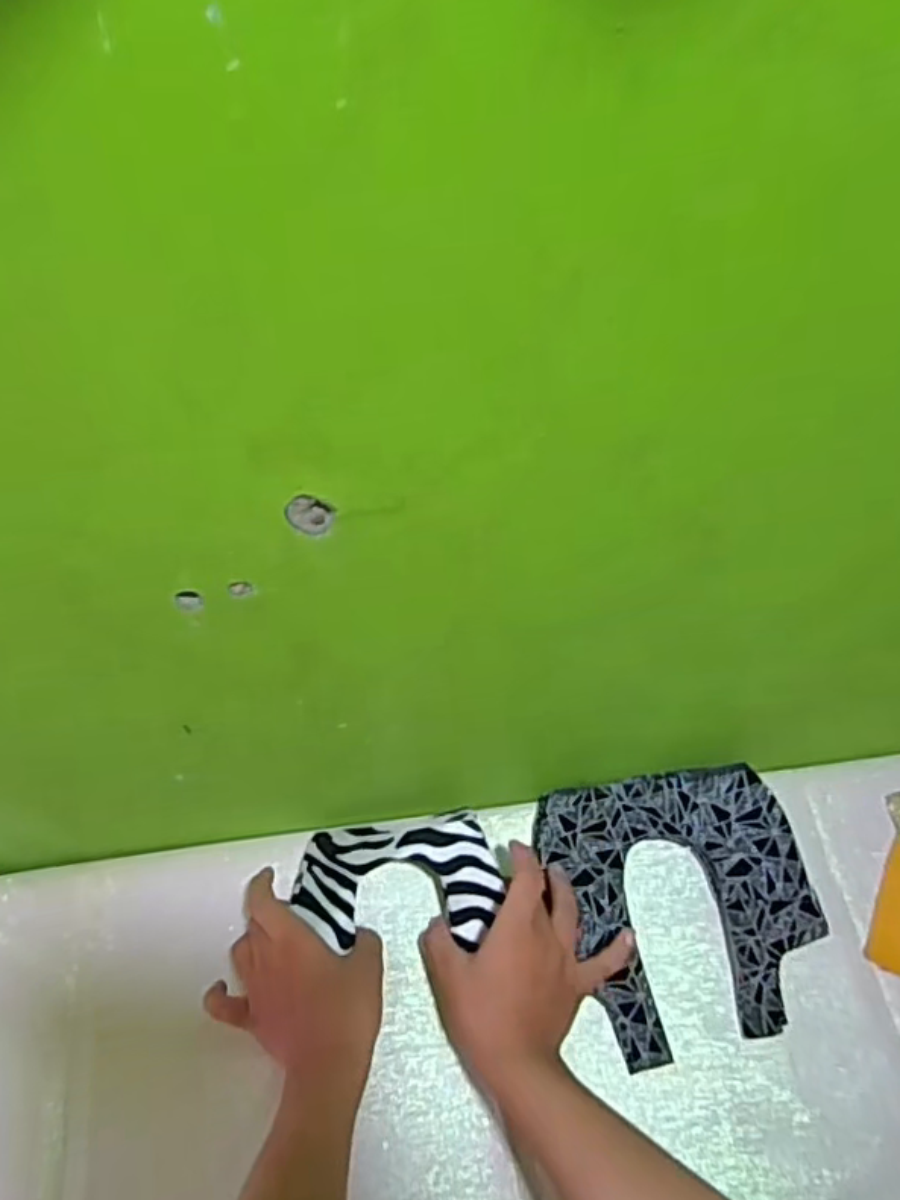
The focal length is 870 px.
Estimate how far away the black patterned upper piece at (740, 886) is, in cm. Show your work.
Edges: (652, 774), (754, 1039)
True size ≈ 19.0 cm
Size in the image = √((754 − 652)² + (1039 − 774)²) = 284 px
Distance = focal length × true size / size in the image = 870 × 19.0 / 284 = 58.2 cm
